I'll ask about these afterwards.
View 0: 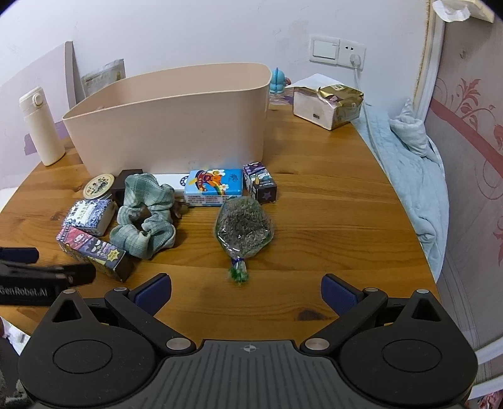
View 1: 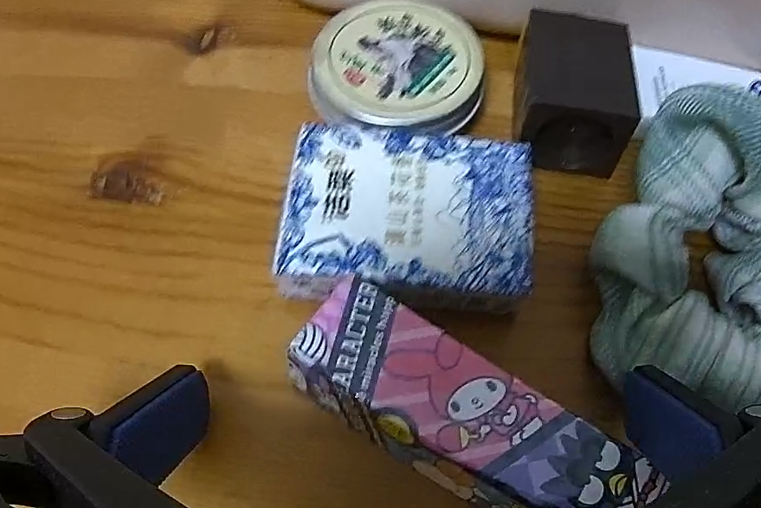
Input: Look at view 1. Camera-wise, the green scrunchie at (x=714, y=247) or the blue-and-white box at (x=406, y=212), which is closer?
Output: the blue-and-white box
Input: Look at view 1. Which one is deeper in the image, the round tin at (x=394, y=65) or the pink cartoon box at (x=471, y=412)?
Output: The round tin sits farther back.
